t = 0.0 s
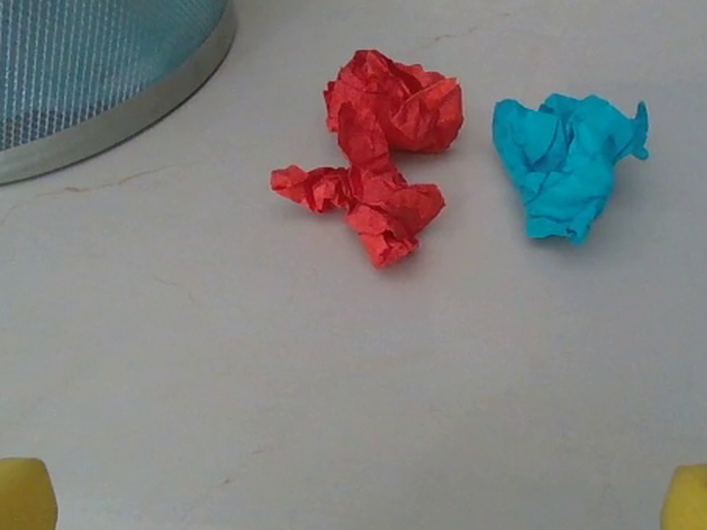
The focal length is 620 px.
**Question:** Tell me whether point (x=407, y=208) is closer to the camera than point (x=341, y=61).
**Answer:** Yes.

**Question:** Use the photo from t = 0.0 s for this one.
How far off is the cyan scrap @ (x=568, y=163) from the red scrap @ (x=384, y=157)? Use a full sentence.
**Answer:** The direct distance between the red scrap @ (x=384, y=157) and the cyan scrap @ (x=568, y=163) works out to 6.6 cm.

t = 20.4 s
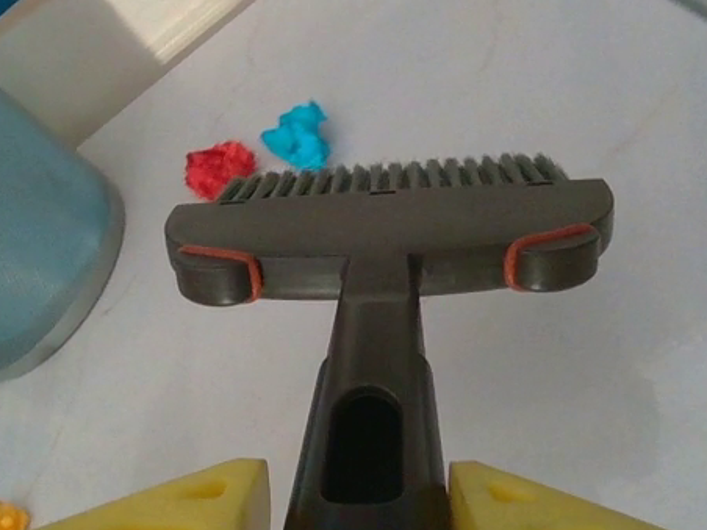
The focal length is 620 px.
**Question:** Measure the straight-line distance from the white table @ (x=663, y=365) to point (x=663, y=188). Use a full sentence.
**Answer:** The segment joining the white table @ (x=663, y=365) and point (x=663, y=188) has a length of 9.8 cm.

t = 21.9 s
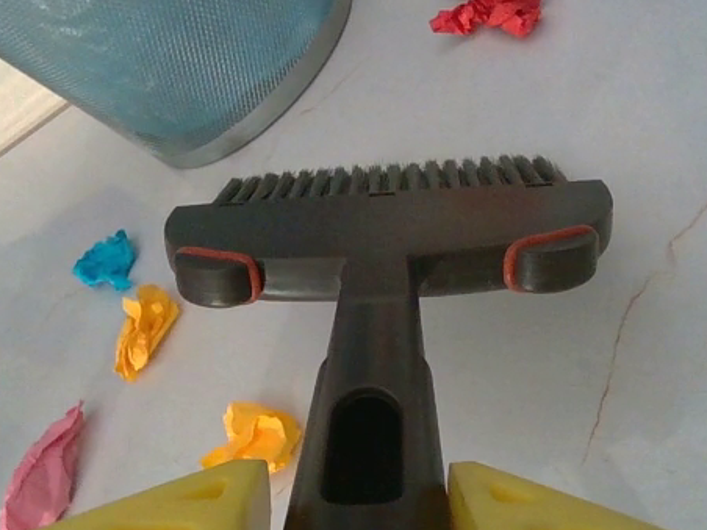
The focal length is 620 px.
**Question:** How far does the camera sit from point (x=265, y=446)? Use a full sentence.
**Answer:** Seen from the camera, point (x=265, y=446) lies at a depth of 27.8 cm.

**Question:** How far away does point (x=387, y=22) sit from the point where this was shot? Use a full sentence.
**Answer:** From where the picture was taken, point (x=387, y=22) is about 40.6 cm away.

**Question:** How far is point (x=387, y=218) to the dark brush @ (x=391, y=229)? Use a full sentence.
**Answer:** The distance separating point (x=387, y=218) and the dark brush @ (x=391, y=229) is roughly 0.7 cm.

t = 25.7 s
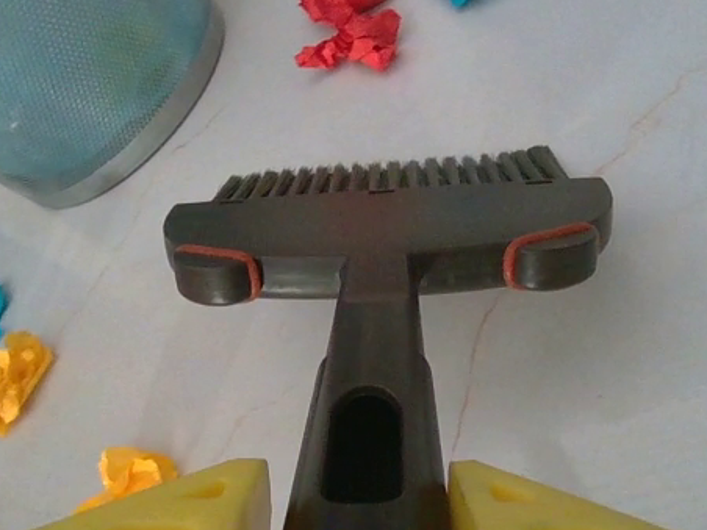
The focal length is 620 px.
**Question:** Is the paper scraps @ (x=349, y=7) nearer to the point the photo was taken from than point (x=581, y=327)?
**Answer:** No.

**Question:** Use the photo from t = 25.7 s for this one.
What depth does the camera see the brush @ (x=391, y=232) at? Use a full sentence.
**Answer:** In camera coordinates, the brush @ (x=391, y=232) has a depth of 17.3 cm.

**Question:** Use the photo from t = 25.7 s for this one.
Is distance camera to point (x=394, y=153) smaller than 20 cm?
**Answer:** No.

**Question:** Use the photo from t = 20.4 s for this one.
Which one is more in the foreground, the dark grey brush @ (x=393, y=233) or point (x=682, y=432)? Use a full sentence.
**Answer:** Measured from the camera, the closer of the dark grey brush @ (x=393, y=233) and point (x=682, y=432) is the dark grey brush @ (x=393, y=233).

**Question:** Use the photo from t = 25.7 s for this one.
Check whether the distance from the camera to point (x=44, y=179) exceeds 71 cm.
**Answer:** No.

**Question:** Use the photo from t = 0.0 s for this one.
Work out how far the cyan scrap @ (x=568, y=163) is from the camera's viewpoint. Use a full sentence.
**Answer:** In camera coordinates, the cyan scrap @ (x=568, y=163) has a depth of 20.4 cm.

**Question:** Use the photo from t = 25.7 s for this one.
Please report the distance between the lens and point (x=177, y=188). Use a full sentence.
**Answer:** Relative to the camera, point (x=177, y=188) sits at a depth of 38.8 cm.

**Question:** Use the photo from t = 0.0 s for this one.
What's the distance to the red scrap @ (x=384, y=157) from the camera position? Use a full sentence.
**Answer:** From where the picture was taken, the red scrap @ (x=384, y=157) is about 23.1 cm away.

